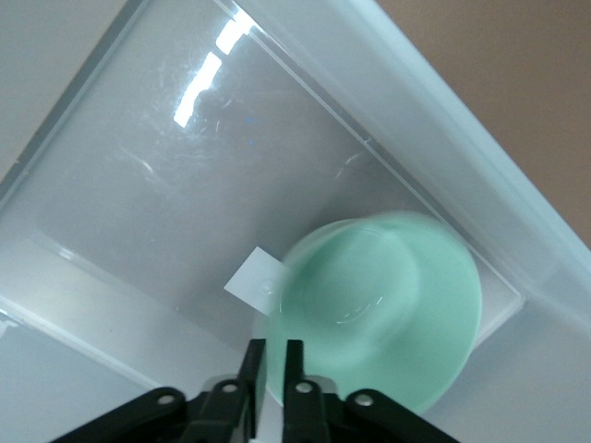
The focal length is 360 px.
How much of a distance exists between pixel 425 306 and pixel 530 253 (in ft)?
0.288

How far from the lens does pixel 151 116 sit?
0.177 metres

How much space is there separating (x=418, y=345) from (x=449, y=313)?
0.084 feet

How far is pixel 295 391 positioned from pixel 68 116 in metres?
0.168

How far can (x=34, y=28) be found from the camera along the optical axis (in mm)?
163

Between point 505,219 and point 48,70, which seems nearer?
point 48,70

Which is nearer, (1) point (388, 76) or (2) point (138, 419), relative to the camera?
(2) point (138, 419)

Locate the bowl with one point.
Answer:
(387, 310)

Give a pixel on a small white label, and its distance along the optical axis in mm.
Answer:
[252, 278], 211 mm

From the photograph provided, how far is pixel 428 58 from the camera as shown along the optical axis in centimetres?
18.4

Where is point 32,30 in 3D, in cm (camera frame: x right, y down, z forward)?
(-12.2, -8.9, 16.3)

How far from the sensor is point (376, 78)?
187 millimetres

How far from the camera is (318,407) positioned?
106mm

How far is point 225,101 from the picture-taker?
182mm

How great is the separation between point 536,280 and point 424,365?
0.105 m

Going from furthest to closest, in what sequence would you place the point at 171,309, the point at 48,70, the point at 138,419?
the point at 171,309 > the point at 48,70 > the point at 138,419

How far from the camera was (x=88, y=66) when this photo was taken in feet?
0.557

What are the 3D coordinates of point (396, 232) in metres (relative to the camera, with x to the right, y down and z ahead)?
(0.054, 0.004, 0.195)

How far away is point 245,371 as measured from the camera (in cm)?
13.2
